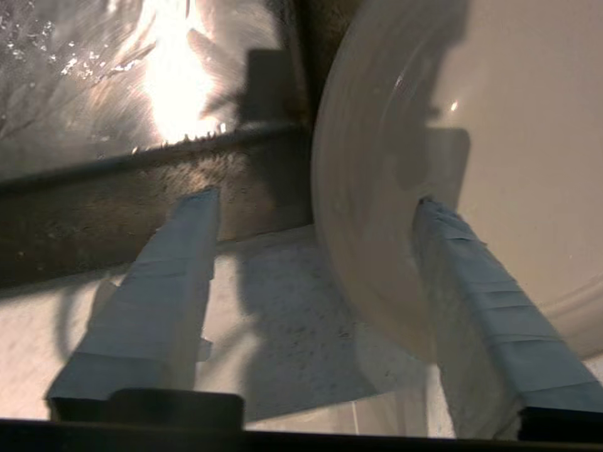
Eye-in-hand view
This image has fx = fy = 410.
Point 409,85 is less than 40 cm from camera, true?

Yes

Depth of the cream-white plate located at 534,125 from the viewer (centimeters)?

Approx. 18.4 cm

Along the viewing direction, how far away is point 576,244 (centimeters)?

Approx. 19.8 cm

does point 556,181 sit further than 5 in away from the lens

Yes

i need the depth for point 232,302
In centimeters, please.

Approx. 19.7 cm

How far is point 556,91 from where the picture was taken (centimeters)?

Approx. 18.0 cm

